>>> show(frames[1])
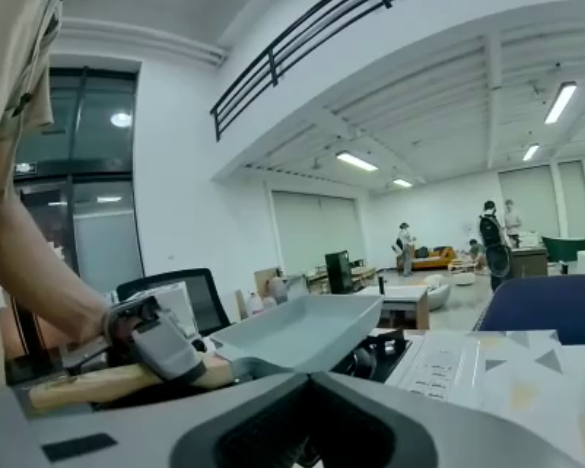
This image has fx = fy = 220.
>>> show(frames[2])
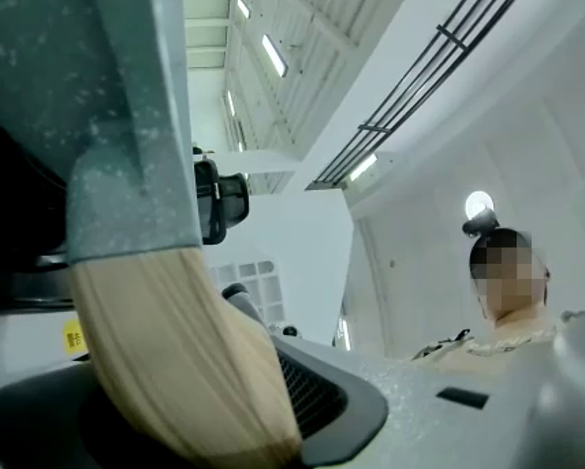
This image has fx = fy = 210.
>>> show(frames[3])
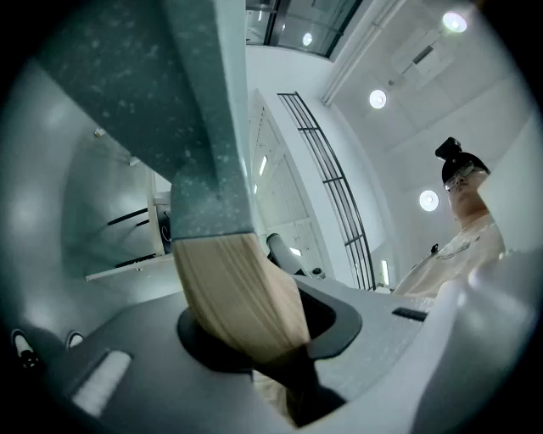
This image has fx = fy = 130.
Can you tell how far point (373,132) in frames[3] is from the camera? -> Depth: 2.78 meters.
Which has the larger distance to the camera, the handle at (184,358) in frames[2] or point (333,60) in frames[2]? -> Point (333,60) in frames[2], by depth.
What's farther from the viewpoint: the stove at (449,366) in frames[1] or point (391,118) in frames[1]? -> Point (391,118) in frames[1] is more distant.
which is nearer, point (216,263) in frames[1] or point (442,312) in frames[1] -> It's point (442,312) in frames[1].
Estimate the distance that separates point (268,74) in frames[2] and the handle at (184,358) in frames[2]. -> Around 4.30 meters, point to point.
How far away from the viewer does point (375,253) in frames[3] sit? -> Close to 2.89 meters.
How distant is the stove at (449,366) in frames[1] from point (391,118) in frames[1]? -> Estimated: 3.32 meters.
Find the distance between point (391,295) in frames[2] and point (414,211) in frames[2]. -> Straight line: 2.06 meters.
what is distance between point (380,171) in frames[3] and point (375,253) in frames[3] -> Estimated: 2.34 meters.
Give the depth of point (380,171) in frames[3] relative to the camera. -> It's about 2.98 meters away.
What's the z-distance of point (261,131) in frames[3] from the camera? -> Around 4.10 meters.
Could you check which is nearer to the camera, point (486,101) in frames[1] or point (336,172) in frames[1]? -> Point (486,101) in frames[1] is the nearer one.
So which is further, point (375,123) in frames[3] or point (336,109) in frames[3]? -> Point (336,109) in frames[3], I'd say.
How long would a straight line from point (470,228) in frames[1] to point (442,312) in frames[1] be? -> Roughly 3.00 meters in a straight line.
